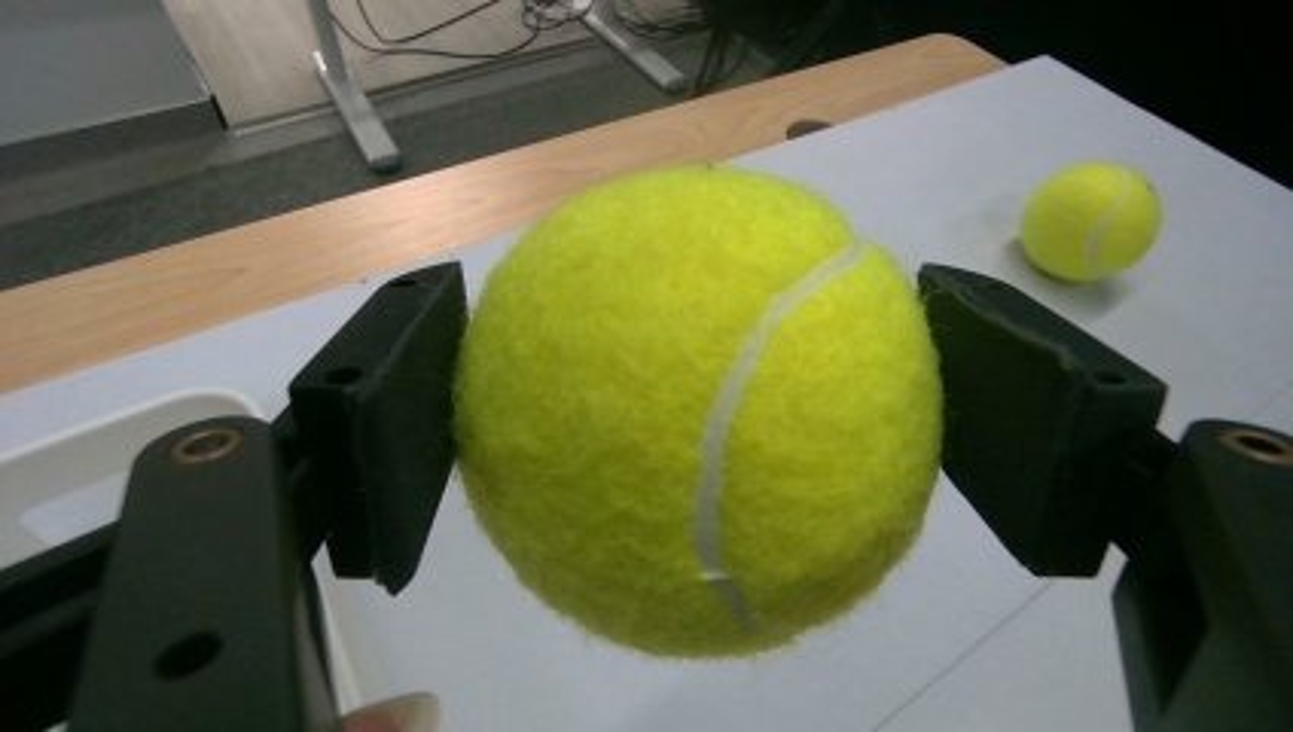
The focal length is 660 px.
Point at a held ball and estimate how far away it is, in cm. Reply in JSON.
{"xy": [693, 404], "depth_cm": 6.0}
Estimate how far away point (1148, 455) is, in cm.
7.4
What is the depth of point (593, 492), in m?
0.063
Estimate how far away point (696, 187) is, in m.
0.074
